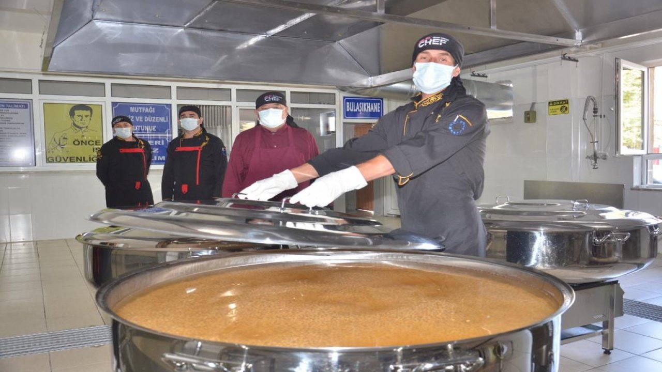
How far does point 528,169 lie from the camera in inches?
305

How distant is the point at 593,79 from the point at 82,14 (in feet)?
21.3

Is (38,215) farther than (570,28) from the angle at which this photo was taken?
Yes

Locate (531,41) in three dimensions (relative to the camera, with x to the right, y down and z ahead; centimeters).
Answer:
(105, -76, 279)

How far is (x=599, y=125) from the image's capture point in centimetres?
683

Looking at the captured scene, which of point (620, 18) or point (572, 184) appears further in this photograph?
point (572, 184)

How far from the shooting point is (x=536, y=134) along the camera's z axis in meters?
7.62

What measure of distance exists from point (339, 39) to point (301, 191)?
1.40m

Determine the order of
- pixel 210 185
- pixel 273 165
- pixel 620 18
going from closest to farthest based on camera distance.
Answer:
1. pixel 620 18
2. pixel 273 165
3. pixel 210 185

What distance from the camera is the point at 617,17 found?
249cm

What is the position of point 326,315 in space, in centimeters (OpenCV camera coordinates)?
(-1, 27, 111)

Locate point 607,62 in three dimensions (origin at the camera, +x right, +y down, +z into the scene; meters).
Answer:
(3.47, -1.56, 6.70)

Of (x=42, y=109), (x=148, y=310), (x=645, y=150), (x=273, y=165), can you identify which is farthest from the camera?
(x=42, y=109)

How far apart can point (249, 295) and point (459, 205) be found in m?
0.85

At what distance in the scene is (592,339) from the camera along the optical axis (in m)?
3.38

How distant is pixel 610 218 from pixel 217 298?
7.56 ft

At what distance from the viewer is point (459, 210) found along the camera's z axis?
5.89ft

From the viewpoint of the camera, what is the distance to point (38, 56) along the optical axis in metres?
7.65

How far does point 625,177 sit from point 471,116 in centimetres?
578

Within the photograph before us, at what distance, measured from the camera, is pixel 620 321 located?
146 inches

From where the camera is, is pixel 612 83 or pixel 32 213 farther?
pixel 32 213

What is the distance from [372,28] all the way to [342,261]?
1.63 metres

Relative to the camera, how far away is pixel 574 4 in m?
2.56
